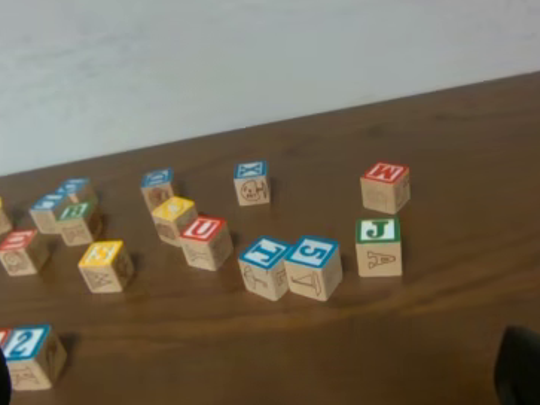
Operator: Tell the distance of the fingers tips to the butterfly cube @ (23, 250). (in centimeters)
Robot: I estimate 38.4 centimeters.
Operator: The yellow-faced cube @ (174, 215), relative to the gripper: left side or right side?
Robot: Left, as far as I can tell.
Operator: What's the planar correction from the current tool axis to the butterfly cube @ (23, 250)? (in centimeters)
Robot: Aligning the claw with the butterfly cube @ (23, 250) in the gripper's frame takes 19.5 centimeters left and 14.5 centimeters down.
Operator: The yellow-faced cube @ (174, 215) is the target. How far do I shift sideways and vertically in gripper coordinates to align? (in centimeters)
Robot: Move the gripper 5.9 centimeters left and 11.1 centimeters down.
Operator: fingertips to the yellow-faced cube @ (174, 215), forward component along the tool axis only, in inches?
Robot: Still 11.9 inches.
